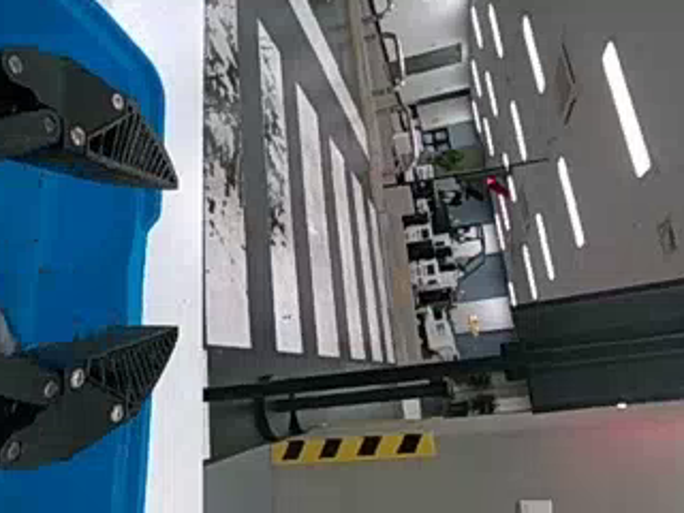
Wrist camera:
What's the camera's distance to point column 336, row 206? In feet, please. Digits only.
14.7
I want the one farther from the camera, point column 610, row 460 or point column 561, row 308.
point column 610, row 460
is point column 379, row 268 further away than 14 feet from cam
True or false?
true
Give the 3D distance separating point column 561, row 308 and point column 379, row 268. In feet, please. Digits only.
16.1
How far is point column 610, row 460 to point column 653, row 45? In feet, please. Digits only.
10.4
